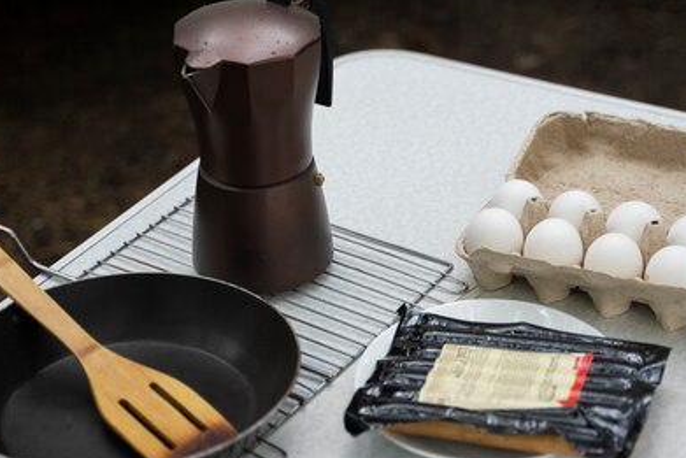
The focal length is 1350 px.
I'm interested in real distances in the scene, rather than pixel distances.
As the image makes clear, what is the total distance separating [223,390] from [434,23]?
2.40 metres

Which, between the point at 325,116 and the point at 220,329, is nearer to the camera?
the point at 220,329

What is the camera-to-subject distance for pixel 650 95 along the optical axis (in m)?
3.03

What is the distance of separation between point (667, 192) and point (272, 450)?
1.70 ft

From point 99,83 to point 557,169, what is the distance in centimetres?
194

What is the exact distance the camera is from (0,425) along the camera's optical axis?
1042 millimetres

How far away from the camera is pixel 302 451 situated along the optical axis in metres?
1.04

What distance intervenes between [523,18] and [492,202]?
87.6 inches

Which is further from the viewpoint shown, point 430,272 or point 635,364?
point 430,272

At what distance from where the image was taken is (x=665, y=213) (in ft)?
4.27

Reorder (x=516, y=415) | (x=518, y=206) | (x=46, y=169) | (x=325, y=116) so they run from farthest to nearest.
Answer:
(x=46, y=169)
(x=325, y=116)
(x=518, y=206)
(x=516, y=415)

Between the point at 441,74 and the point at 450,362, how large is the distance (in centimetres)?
65

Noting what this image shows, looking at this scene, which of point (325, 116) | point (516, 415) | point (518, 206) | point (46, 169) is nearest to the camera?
point (516, 415)

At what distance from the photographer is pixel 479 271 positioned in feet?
3.95

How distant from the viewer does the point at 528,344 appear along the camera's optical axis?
109cm

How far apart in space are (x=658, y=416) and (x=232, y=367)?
34cm

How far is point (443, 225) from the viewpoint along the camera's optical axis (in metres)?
1.33

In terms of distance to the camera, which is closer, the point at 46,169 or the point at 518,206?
the point at 518,206

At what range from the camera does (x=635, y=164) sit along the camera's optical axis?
138cm

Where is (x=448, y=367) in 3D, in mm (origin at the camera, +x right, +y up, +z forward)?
(83, -110, 1064)

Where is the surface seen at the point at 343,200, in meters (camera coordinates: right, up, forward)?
(0.00, 0.03, 1.39)

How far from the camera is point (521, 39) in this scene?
3292 millimetres

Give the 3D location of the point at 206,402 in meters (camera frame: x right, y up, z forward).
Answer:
(-0.10, -0.13, 1.01)
